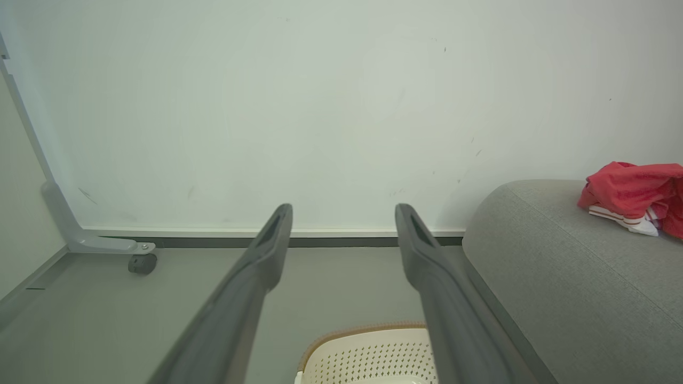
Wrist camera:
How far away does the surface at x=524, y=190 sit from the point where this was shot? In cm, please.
Around 59.7 cm.

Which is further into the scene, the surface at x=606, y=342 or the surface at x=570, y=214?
The surface at x=570, y=214.

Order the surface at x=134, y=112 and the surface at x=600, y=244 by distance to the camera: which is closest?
The surface at x=600, y=244.

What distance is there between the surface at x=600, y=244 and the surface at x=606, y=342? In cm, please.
Around 16.3 cm.

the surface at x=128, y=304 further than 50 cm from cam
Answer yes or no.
Yes.

